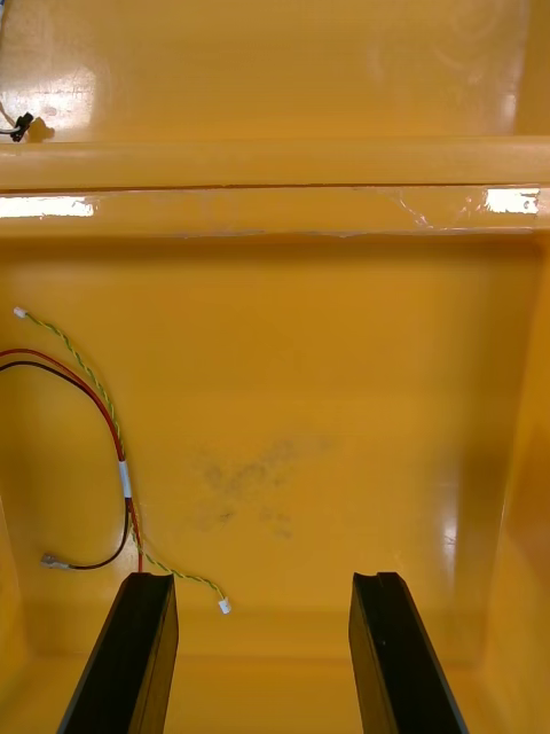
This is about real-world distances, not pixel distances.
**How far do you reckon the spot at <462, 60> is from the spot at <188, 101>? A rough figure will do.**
around 12 centimeters

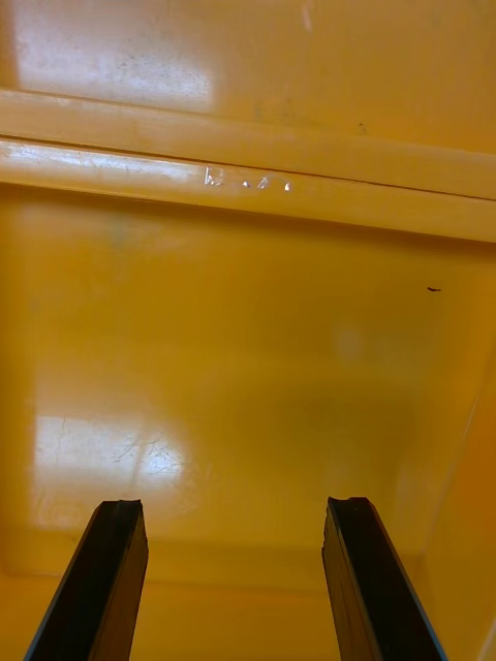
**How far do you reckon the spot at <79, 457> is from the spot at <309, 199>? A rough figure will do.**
around 21 centimeters

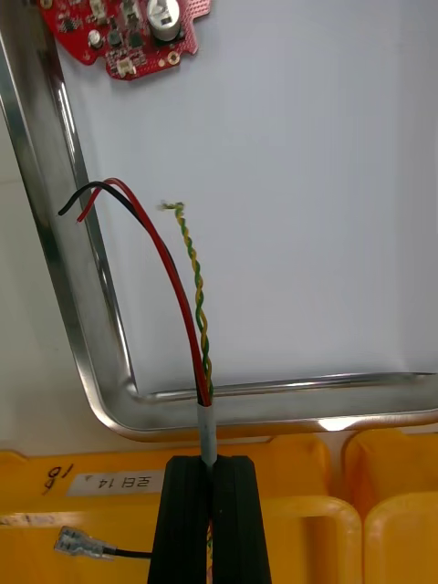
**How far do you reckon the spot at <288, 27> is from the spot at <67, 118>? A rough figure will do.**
around 13 centimeters

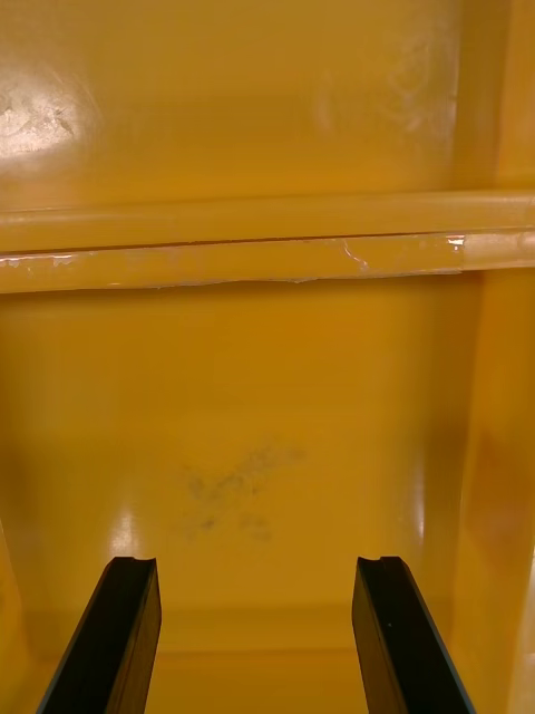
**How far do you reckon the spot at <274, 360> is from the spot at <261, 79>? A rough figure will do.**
around 14 centimeters

